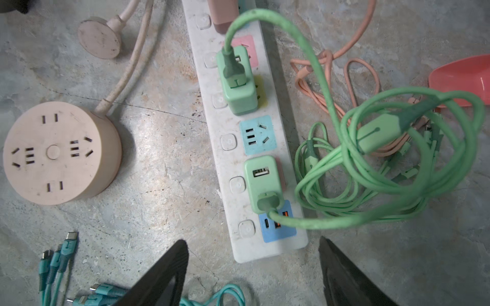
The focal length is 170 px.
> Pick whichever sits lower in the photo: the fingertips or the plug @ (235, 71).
the fingertips
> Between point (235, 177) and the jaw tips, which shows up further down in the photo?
the jaw tips
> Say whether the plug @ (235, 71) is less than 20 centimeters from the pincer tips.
yep
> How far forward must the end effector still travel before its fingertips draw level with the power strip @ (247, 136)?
10.4 centimeters
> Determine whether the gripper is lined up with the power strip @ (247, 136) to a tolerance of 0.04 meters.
yep
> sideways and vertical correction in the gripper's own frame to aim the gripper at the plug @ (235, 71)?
left by 0.9 centimeters, then up by 8.0 centimeters
